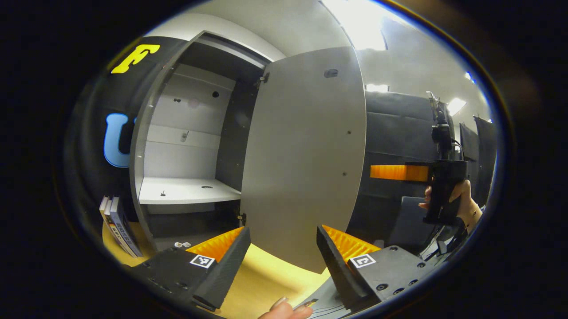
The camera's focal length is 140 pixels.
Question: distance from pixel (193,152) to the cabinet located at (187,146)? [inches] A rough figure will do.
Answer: approximately 2 in

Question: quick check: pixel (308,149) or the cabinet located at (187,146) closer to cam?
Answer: pixel (308,149)

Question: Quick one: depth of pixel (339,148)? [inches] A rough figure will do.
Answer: approximately 11 in

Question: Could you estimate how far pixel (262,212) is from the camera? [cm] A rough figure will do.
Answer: approximately 41 cm

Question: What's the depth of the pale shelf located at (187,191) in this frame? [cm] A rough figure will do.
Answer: approximately 38 cm

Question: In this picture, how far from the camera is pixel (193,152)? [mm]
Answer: approximately 558 mm

